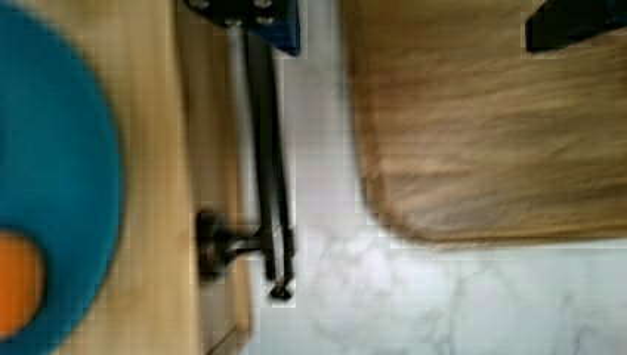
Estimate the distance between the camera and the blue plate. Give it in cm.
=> 26.3 cm
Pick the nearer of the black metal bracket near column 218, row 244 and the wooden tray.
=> The black metal bracket
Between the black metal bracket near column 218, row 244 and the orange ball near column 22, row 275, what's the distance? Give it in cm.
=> 10.4 cm
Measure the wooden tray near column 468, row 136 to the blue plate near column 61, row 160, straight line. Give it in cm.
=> 28.6 cm
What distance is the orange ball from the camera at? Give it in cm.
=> 23.1 cm
